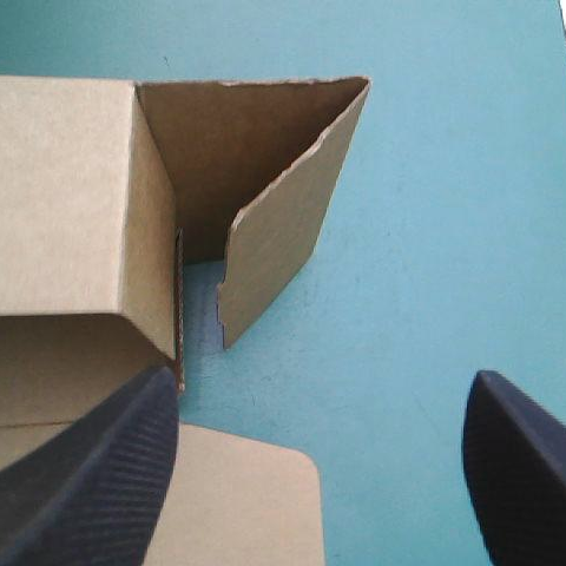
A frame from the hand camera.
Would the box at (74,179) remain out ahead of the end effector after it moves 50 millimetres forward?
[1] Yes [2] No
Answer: [1]
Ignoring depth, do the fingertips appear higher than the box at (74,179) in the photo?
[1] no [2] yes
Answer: [1]
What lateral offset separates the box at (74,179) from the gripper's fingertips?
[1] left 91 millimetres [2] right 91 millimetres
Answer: [1]
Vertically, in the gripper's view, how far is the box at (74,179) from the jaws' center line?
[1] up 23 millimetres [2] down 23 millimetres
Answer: [1]
